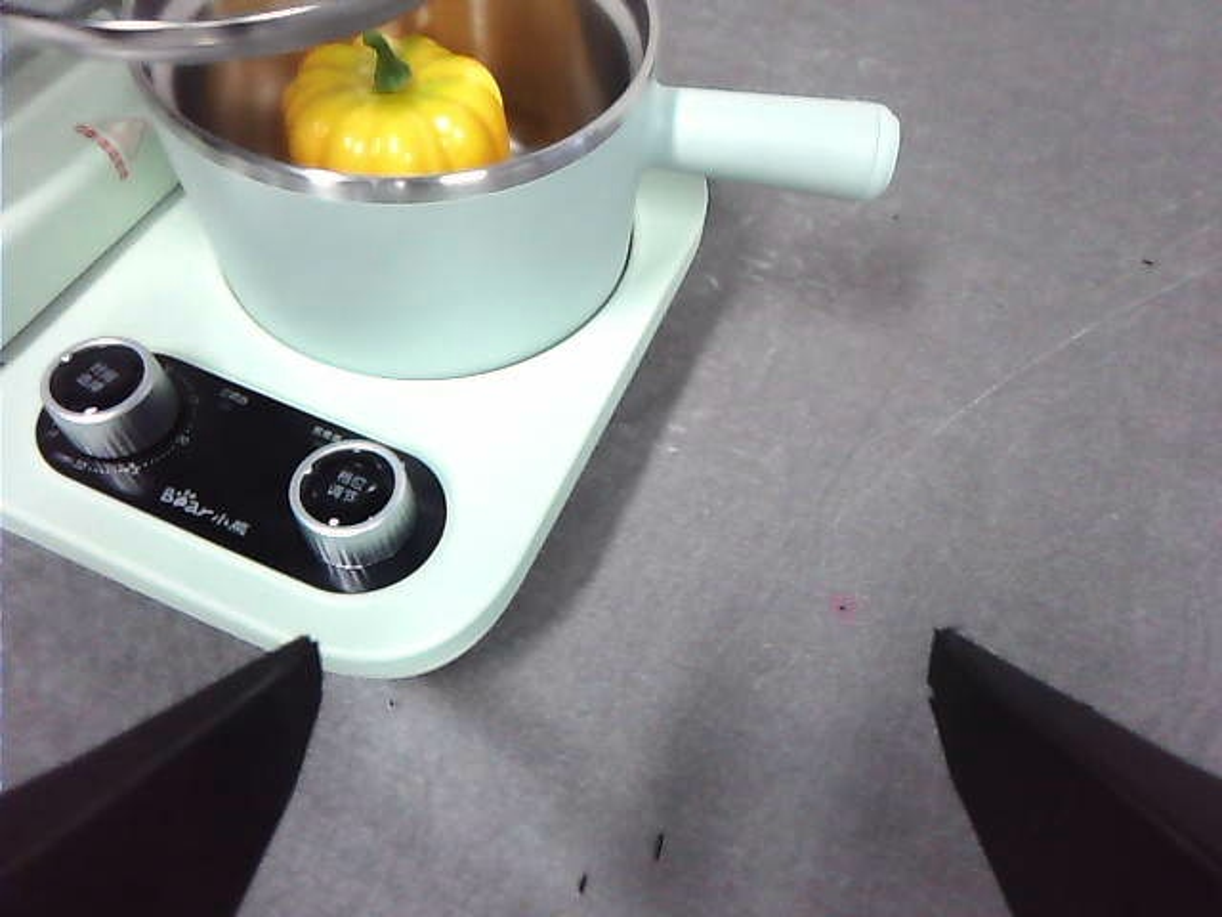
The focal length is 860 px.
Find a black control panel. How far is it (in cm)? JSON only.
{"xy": [239, 472], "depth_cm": 27.0}
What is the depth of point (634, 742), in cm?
29.2
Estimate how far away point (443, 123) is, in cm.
29.0
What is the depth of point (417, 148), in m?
0.286
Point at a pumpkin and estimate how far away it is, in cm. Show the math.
Location: (396, 107)
Edge pixels: (283, 105), (503, 105)
Apparent size = 503 − 283 = 220 px
Actual size ≈ 7.4 cm
Depth = focal length × actual size ÷ apparent size = 860 × 7.4 ÷ 220 = 28.9 cm
